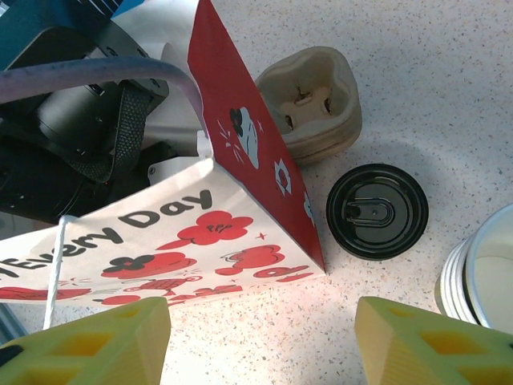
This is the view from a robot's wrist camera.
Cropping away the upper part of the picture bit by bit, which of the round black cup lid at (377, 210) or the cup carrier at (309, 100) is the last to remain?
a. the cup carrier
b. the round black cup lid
b. the round black cup lid
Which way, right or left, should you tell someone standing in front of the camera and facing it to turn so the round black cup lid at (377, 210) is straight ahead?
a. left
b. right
a. left
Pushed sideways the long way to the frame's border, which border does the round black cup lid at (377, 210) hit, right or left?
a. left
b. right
a. left
